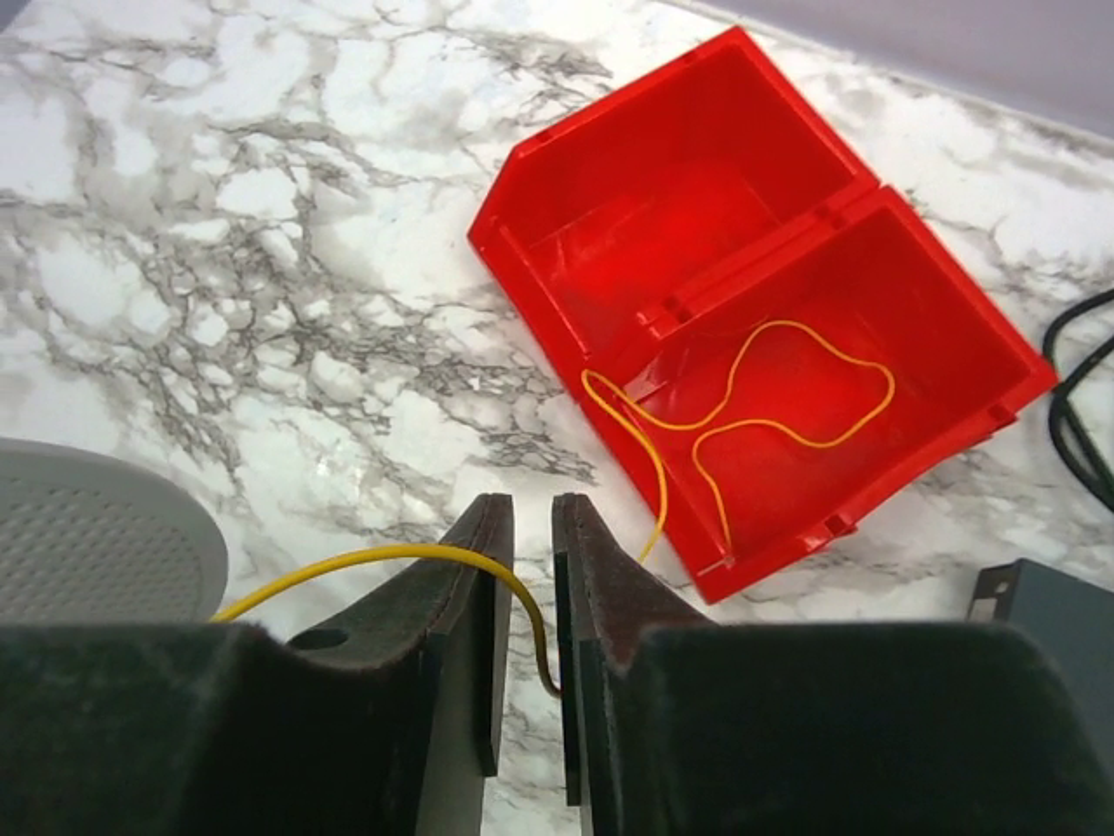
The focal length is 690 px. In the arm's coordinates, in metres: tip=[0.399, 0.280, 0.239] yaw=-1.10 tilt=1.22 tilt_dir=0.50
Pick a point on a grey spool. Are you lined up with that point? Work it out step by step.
Grey spool: pixel (107, 540)
Going straight down, the gripper lands at: (581, 603)
Offset right in the picture ≈ -0.099 m
Offset up in the picture ≈ -0.005 m, ignoring height (the point only appears above the landing spot because of the viewpoint)
Picture right, in the arm's axes = (cos(yaw), sin(yaw)) = (cos(-1.10), sin(-1.10)) = (0.454, -0.891)
Picture up, in the arm's axes = (-sin(yaw), cos(yaw)) = (0.891, 0.454)
Move = offset right × picture right + offset up × picture up = -0.099 × (0.454, -0.891) + (-0.005) × (0.891, 0.454) = (-0.049, 0.086) m
Goal = tip + move = (0.399, 0.280) + (-0.049, 0.086) = (0.350, 0.366) m
Distance to move = √((-0.049)² + 0.086²) = 0.099 m
Lined up (within 0.02 m)? 0.099 ≥ 0.02, so no
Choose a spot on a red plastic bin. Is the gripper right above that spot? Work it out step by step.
Red plastic bin: pixel (693, 209)
Going straight down, the gripper lands at: (581, 603)
Offset right in the picture ≈ 0.074 m
Offset up in the picture ≈ 0.231 m
Picture right, in the arm's axes = (cos(yaw), sin(yaw)) = (cos(-1.10), sin(-1.10)) = (0.454, -0.891)
Picture up, in the arm's axes = (-sin(yaw), cos(yaw)) = (0.891, 0.454)
Move = offset right × picture right + offset up × picture up = 0.074 × (0.454, -0.891) + 0.231 × (0.891, 0.454) = (0.239, 0.039) m
Goal = tip + move = (0.399, 0.280) + (0.239, 0.039) = (0.638, 0.319) m
Distance to move = √(0.239² + 0.039²) = 0.242 m
Lined up (within 0.02 m)? 0.242 ≥ 0.02, so no
